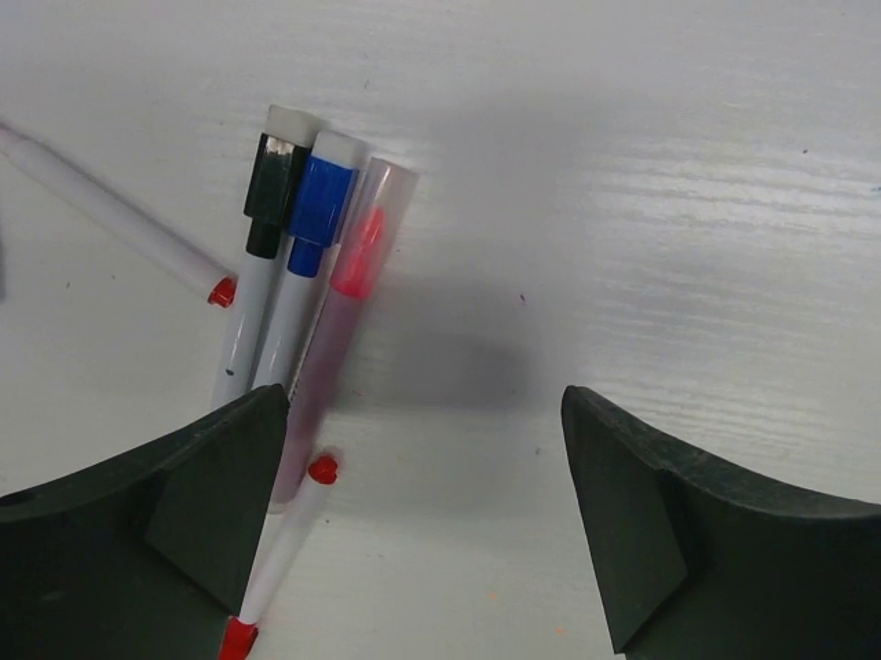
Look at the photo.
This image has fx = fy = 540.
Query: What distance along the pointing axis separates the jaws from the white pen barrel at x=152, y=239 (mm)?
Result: about 40 mm
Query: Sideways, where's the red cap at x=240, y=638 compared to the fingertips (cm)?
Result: left 6.8 cm
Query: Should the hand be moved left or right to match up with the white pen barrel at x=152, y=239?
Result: left
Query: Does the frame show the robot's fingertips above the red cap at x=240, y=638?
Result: yes
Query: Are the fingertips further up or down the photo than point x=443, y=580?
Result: up
